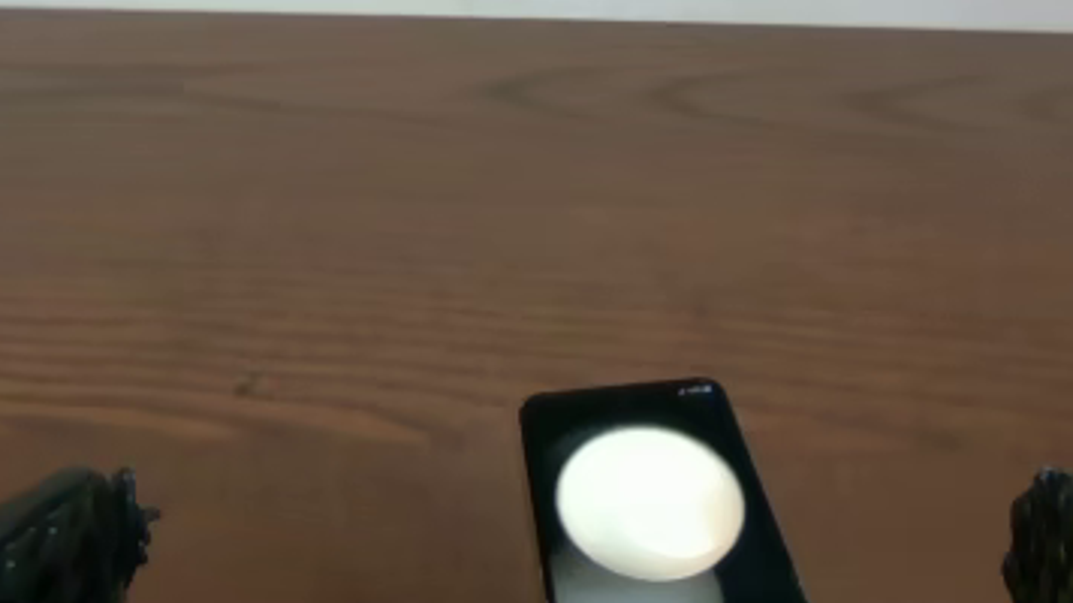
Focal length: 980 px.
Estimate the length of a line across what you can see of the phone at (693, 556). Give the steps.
Real size ~ 7.0 cm
Edges: (542, 579), (781, 543)
Apparent size = sqrt((781 - 542)**2 + (579 - 543)**2) = 242 px
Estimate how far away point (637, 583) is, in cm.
27.0
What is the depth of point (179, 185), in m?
0.445
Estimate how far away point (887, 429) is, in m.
0.328
